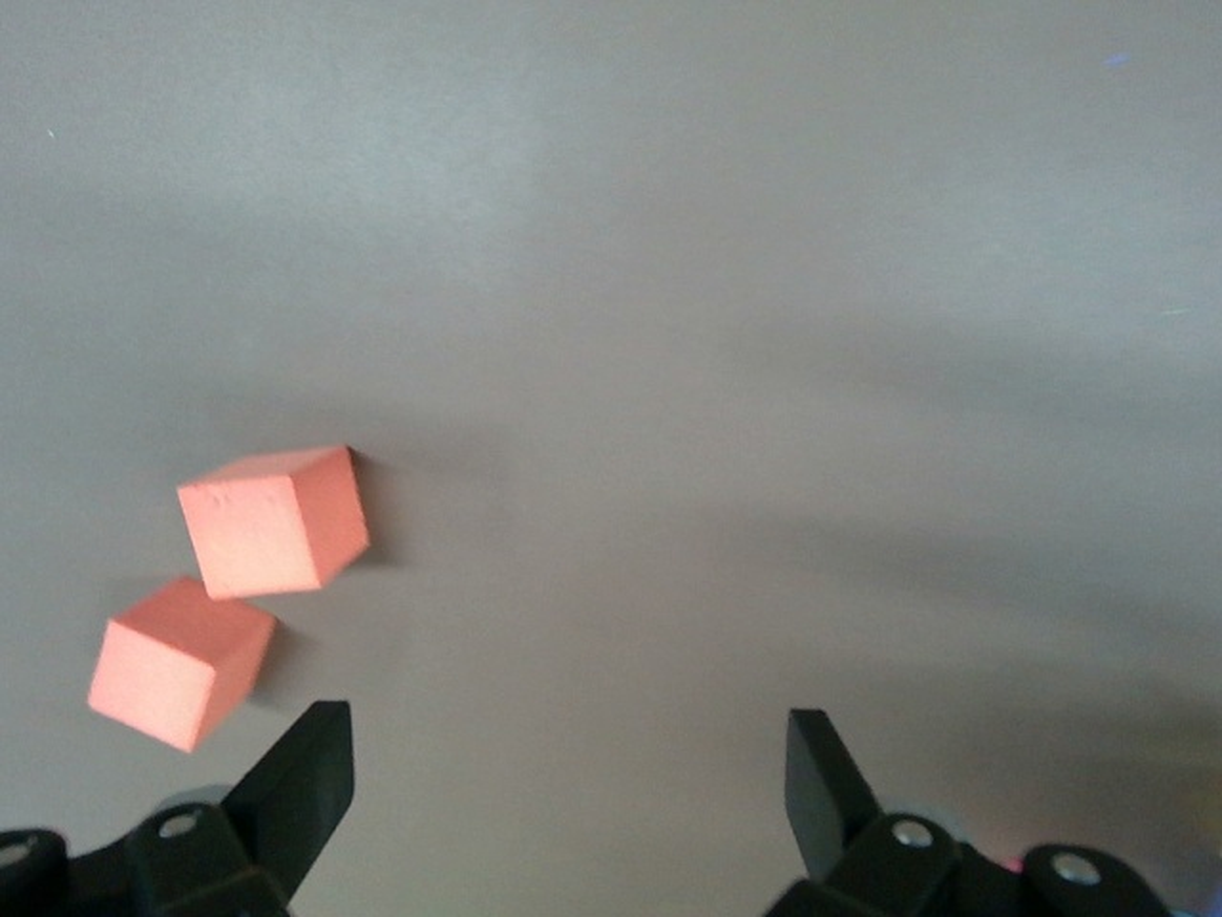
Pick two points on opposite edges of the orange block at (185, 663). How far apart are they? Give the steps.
Real size ≈ 8.7 cm
Endpoints: (108, 629), (249, 692)
Size in the image = √((249 - 108)² + (692 - 629)²) = 154 px
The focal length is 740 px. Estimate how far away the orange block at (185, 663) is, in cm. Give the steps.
Depth = focal length × real size / size in the image = 740 × 8.7 / 154 = 41.8 cm
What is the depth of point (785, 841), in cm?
45.1
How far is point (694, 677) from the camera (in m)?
0.42
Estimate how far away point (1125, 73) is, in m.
0.32
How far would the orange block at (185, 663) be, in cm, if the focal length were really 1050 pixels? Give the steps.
Depth = focal length × real size / size in the image = 1050 × 8.7 / 154 = 59.3 cm
